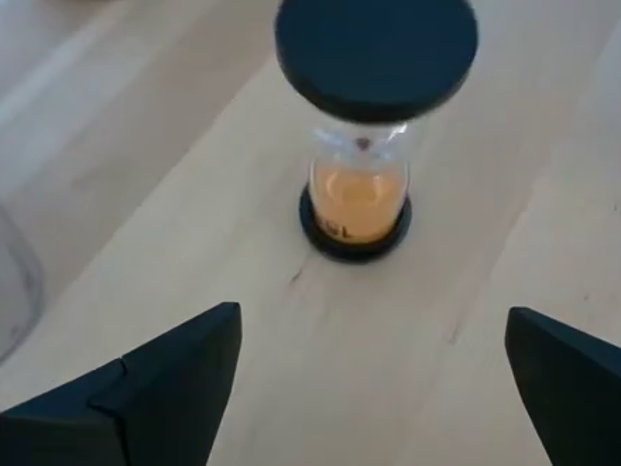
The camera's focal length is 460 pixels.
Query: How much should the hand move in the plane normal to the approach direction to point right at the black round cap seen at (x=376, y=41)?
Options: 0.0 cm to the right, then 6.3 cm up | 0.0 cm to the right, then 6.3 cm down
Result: 0.0 cm to the right, then 6.3 cm up
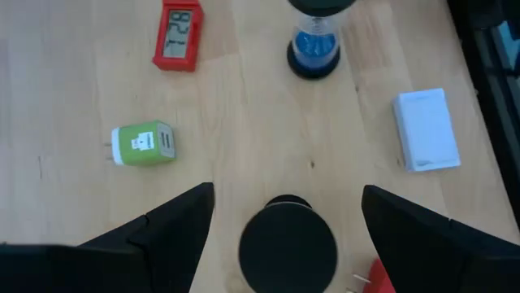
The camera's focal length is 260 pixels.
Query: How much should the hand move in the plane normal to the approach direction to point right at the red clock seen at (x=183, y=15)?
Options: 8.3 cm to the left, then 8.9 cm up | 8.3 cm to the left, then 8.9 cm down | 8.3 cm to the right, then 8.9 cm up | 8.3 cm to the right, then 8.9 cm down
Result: 8.3 cm to the left, then 8.9 cm up
